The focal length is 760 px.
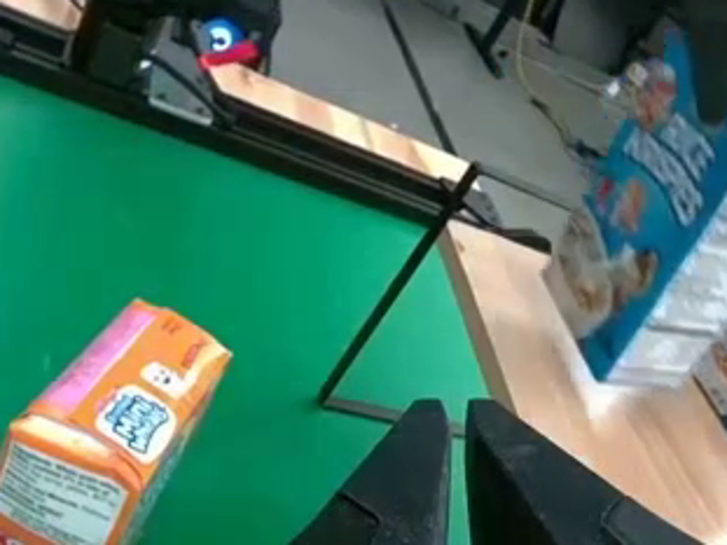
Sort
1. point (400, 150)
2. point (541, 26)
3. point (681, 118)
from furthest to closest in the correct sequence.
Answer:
1. point (541, 26)
2. point (400, 150)
3. point (681, 118)

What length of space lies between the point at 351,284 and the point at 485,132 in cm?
326.8

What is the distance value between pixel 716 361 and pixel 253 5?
5.913 feet

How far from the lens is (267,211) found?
0.589 meters

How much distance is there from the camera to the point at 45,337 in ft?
1.304

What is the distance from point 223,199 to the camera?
574mm

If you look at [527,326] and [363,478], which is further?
[527,326]

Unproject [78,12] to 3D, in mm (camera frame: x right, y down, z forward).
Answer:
(-239, -218, 661)

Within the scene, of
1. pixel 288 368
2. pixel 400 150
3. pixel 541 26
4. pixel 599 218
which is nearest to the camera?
pixel 599 218

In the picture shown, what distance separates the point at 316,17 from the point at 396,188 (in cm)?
324.8

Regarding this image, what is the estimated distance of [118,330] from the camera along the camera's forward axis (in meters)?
0.255

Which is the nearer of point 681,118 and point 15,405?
point 681,118

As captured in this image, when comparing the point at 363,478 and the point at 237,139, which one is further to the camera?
the point at 237,139

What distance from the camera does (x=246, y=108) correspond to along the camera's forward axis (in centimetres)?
65.8

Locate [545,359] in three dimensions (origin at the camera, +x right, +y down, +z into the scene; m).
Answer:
(0.081, 0.038, 0.331)

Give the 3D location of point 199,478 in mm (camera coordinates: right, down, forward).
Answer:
(-81, 102, 377)

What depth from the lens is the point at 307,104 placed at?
0.787 metres

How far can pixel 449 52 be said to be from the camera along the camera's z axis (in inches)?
174.49

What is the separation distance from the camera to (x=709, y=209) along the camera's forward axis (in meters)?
0.263

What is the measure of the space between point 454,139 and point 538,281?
3103mm

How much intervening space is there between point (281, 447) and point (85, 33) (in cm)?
33.9

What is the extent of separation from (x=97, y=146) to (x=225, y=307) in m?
0.164

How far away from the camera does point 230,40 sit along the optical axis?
6.564 feet
